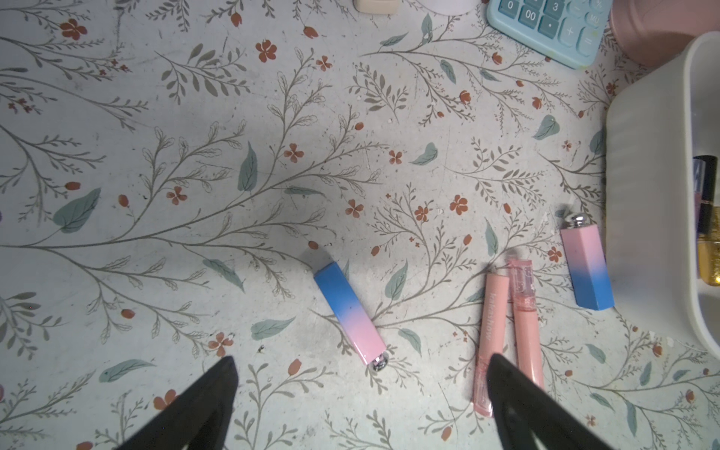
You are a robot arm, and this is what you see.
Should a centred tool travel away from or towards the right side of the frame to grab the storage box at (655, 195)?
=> towards
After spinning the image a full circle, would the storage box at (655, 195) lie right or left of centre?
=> right
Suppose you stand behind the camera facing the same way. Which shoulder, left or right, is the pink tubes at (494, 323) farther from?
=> left
